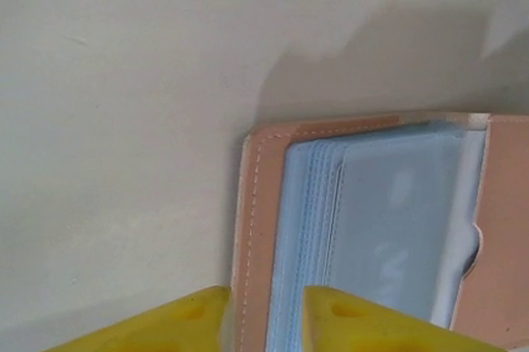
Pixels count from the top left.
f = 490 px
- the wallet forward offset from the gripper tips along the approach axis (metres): 0.088
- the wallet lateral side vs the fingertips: right
